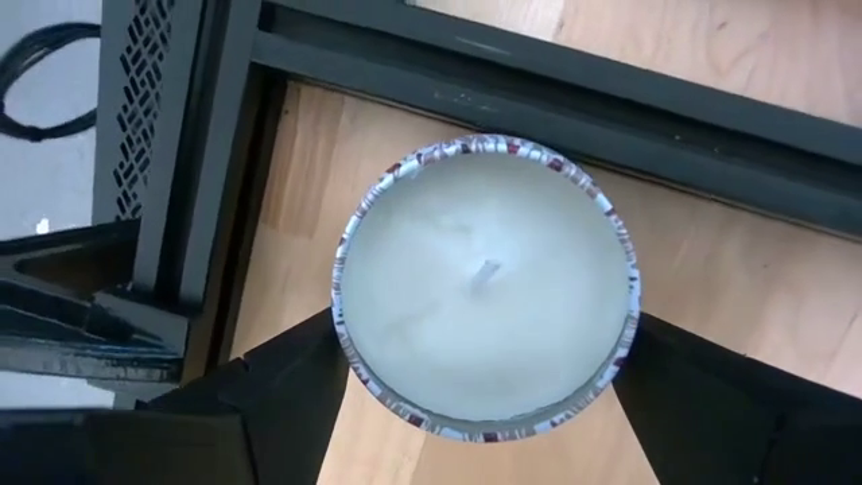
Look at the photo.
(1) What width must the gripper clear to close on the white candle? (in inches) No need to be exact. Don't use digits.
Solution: two inches
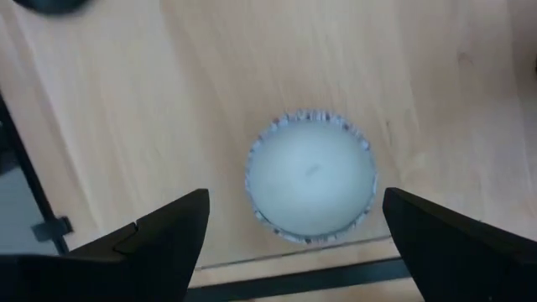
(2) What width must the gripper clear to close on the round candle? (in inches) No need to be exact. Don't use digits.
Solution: two inches
